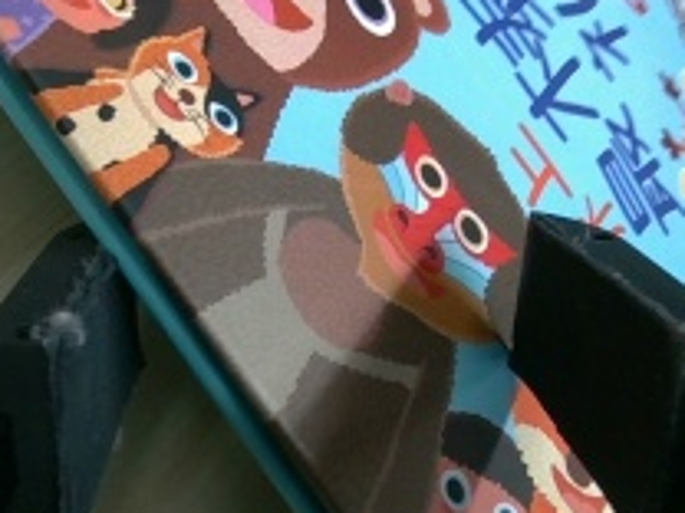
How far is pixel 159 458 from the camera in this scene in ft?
0.417

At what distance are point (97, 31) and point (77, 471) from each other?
0.168ft

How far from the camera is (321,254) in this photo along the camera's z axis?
95 millimetres

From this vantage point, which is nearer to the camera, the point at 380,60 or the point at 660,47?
the point at 380,60

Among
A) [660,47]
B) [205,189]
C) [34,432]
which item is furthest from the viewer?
[660,47]

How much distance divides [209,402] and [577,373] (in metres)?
0.071

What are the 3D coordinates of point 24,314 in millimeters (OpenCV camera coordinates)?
(-32, 6, 68)

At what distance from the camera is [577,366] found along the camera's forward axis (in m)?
0.090

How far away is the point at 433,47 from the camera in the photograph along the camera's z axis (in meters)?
0.144

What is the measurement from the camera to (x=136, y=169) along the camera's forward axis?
0.266 feet

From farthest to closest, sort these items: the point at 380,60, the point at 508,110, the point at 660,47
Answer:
the point at 660,47, the point at 508,110, the point at 380,60

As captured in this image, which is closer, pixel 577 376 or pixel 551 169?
pixel 577 376

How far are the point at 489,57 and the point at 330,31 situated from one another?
0.181 ft

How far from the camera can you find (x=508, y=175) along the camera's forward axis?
5.67 inches

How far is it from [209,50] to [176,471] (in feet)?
0.249

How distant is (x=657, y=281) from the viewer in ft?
0.271

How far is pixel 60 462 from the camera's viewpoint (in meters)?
0.067

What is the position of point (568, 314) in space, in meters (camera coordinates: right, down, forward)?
(0.027, 0.007, 0.092)

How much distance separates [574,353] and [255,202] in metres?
0.043

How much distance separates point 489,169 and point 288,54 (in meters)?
0.051

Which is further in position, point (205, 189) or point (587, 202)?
point (587, 202)

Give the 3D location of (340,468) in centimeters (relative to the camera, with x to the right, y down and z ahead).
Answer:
(0.0, 2.5, 8.6)

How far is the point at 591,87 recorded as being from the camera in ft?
0.603
